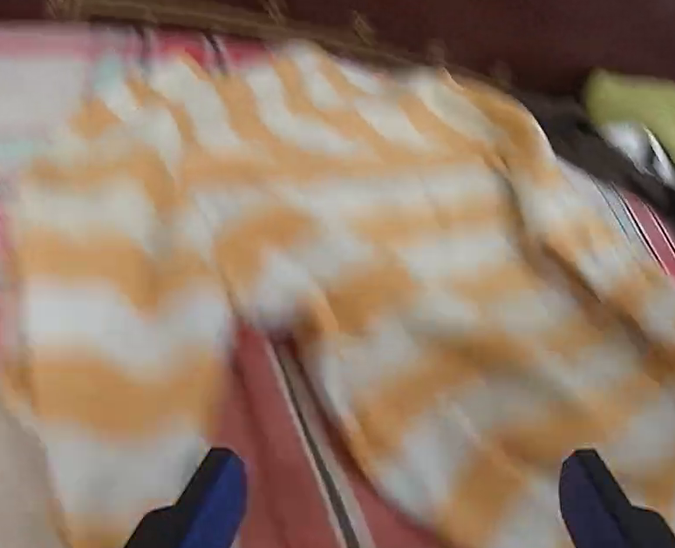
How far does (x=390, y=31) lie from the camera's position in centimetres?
42.4

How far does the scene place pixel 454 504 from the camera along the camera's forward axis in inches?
7.06

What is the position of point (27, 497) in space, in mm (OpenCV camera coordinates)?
(-96, 63, 132)

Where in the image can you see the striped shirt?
(336, 260)

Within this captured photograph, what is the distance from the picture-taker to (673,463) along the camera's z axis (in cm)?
23.8

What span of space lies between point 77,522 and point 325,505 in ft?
0.266

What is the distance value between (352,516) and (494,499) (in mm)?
60

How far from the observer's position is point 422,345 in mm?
226

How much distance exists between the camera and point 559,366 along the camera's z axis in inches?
9.88

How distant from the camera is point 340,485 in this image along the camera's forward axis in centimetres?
17.2

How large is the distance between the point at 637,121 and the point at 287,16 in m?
0.336

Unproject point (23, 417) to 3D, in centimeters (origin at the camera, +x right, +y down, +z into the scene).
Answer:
(-10.1, 4.2, 14.6)

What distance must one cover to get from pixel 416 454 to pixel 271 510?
0.059m

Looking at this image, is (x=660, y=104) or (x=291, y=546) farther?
(x=660, y=104)

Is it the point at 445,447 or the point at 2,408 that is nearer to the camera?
the point at 2,408

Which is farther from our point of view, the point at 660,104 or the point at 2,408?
the point at 660,104

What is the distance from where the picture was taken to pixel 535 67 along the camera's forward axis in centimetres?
47.7

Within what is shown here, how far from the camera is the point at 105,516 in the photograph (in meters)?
0.129
